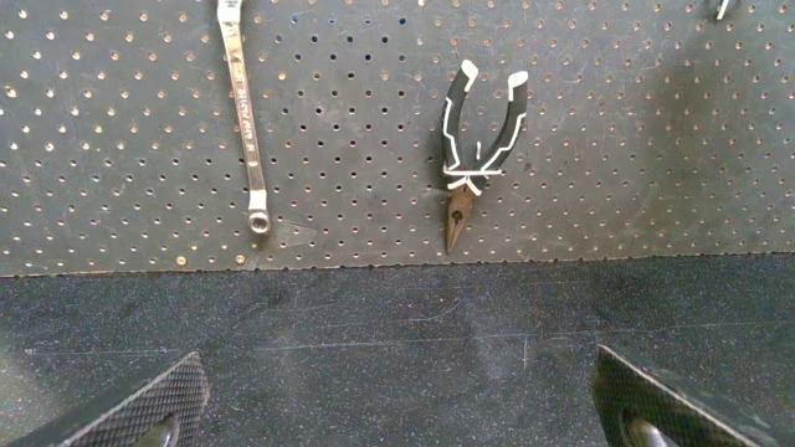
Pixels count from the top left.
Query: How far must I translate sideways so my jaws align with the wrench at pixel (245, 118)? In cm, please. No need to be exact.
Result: Close to 12 centimetres left.
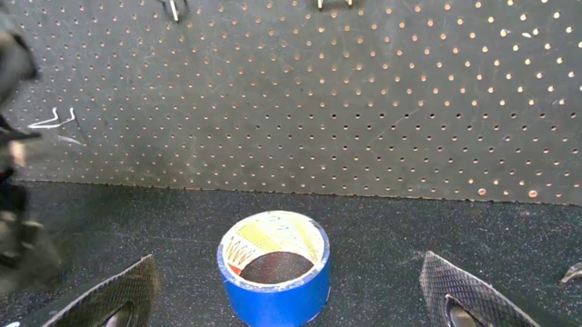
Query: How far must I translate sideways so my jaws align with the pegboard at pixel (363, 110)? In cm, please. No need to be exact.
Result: Close to 8 centimetres right.
